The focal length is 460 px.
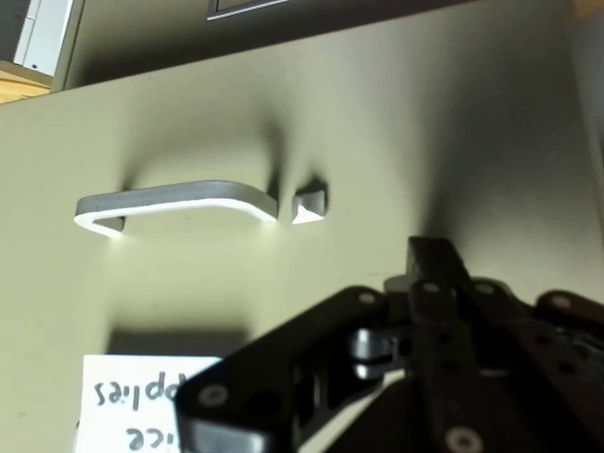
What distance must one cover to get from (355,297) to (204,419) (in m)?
0.052

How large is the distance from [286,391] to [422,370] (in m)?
0.028

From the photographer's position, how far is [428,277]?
0.137 m

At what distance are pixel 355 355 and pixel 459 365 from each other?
1.58 inches

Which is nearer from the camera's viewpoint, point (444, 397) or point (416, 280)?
point (444, 397)

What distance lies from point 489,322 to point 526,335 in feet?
0.034

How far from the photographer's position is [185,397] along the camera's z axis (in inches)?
3.64

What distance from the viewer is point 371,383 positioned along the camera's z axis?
12.6cm

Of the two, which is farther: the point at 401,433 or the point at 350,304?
the point at 350,304

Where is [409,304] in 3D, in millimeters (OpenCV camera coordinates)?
(29, 21, 123)

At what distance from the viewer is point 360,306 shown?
0.121 meters

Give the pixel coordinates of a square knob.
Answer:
(309,206)

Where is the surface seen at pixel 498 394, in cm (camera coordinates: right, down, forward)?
(3.8, 3.3, 8.7)

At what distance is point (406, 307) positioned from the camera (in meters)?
0.124

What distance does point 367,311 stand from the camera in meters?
0.119

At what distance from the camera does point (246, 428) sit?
8.9cm

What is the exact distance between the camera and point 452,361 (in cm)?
8.9
